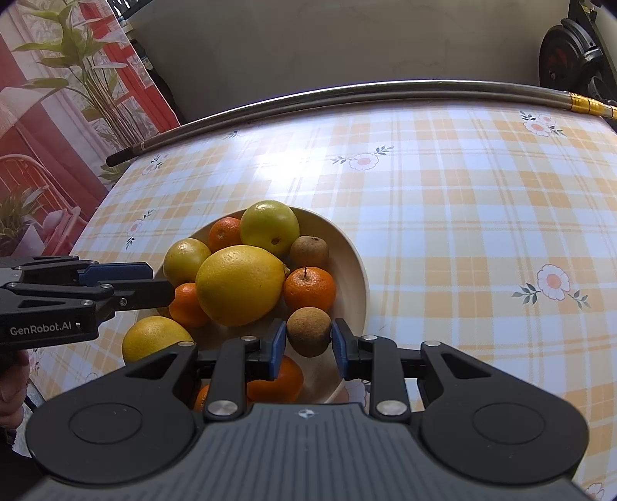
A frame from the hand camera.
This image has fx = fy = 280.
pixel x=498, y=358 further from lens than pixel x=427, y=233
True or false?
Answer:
False.
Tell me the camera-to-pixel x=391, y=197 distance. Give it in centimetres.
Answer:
25.1 cm.
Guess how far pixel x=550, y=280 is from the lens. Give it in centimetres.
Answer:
15.5 cm.
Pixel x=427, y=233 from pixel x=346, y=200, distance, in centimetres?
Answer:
8.3 cm.
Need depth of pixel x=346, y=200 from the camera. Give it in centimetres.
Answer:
26.4 cm.
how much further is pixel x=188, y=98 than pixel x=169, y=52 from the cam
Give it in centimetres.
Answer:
25.6 cm.
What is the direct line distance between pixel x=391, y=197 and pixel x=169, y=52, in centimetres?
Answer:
166.4 cm.
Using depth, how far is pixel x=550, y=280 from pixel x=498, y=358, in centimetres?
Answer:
7.6 cm.
